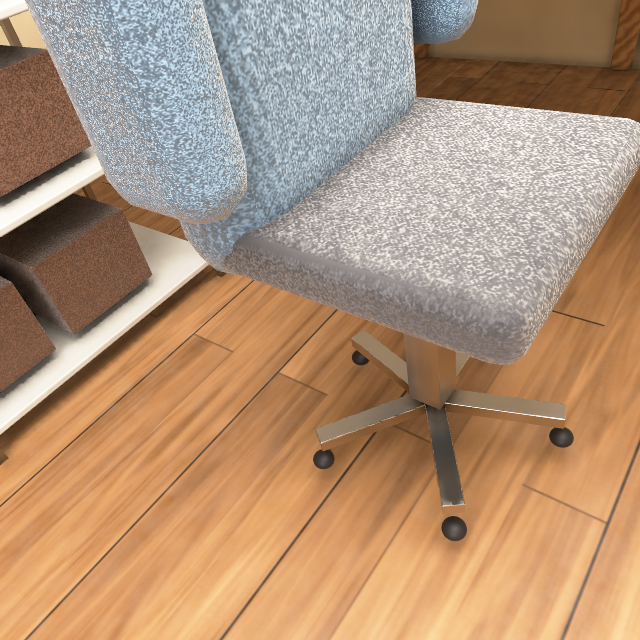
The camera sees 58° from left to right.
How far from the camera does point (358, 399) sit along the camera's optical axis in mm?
1190

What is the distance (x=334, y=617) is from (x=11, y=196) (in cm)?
100.7

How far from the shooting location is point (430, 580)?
896 millimetres

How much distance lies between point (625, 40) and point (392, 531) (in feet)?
6.608

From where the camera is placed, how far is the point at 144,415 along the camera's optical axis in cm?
125.7

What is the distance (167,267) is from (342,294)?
1.018 m

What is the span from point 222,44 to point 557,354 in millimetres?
929

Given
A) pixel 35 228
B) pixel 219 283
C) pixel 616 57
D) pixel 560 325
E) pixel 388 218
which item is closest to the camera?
pixel 388 218

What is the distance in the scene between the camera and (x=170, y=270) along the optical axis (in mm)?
1521

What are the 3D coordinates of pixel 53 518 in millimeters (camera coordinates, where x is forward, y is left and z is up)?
(1099, 512, -382)

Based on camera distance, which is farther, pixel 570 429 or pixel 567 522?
pixel 570 429

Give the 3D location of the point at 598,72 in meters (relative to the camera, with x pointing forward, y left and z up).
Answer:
(2.169, -1.057, 0.939)

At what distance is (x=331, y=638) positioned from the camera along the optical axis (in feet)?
2.816

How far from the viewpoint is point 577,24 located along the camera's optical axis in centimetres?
216.0

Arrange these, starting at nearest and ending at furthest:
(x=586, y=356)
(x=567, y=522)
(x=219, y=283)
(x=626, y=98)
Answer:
(x=567, y=522), (x=586, y=356), (x=219, y=283), (x=626, y=98)

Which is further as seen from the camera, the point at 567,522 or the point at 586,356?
the point at 586,356

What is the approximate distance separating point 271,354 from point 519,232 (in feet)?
2.701

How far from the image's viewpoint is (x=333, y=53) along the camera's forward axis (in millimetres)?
680

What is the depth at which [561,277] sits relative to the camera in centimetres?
57.0

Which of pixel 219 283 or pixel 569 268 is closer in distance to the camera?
pixel 569 268

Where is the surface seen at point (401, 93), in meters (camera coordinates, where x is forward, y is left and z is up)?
(0.827, -0.118, 0.328)

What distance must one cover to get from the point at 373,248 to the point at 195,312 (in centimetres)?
96.3

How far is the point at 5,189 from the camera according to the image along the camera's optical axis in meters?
1.123
